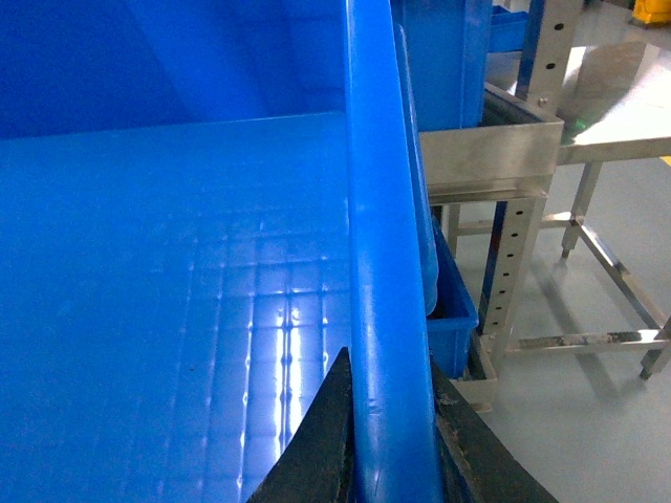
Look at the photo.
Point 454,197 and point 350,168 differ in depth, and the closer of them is point 350,168.
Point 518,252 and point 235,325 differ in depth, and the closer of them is point 235,325.
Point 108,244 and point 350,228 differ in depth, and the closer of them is point 350,228.
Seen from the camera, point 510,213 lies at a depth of 772 millimeters.
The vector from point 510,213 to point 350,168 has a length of 739 millimeters.
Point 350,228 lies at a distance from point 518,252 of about 809 millimeters.
